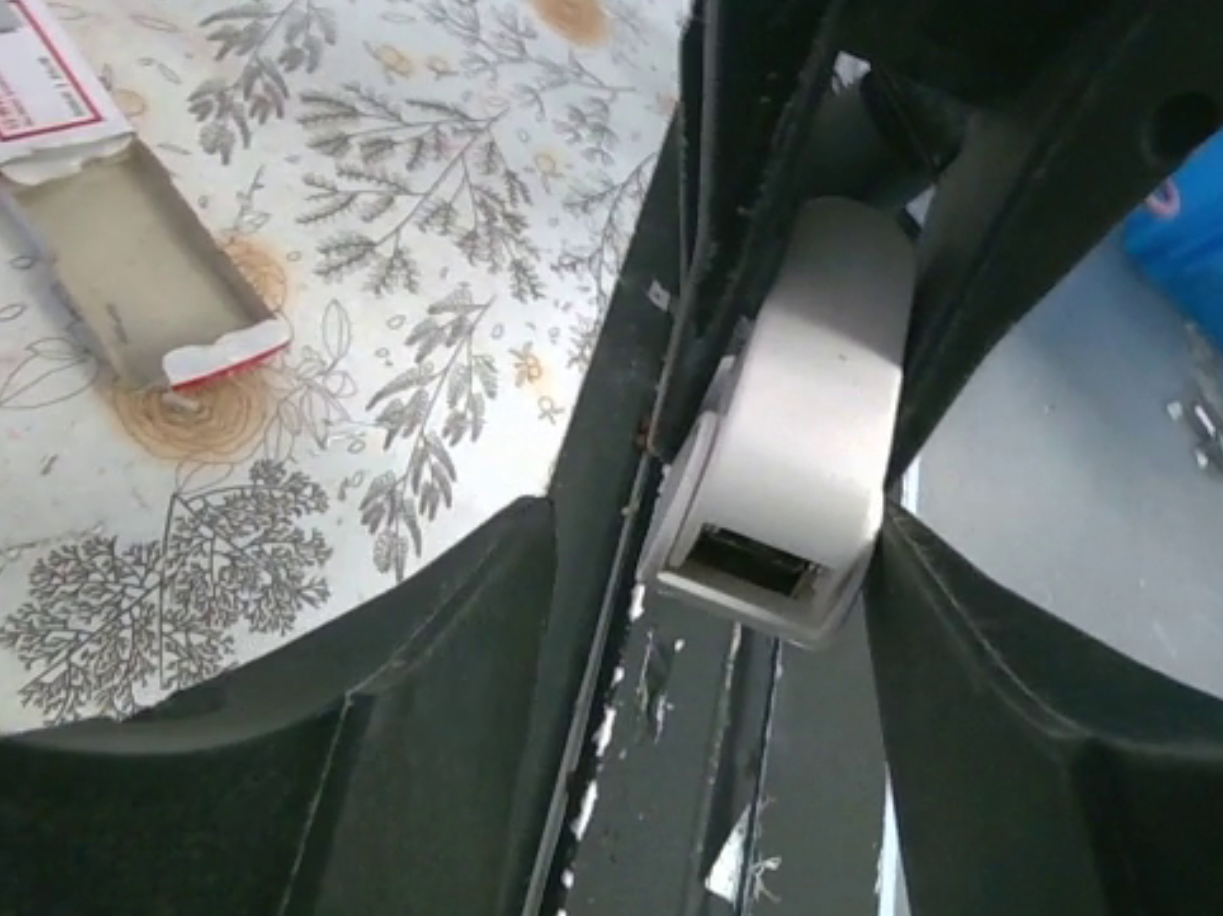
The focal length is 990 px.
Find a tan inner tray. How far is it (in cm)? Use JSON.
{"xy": [148, 280], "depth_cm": 27.7}
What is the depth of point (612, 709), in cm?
31.1
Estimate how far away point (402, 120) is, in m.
0.36
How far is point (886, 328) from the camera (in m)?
0.14
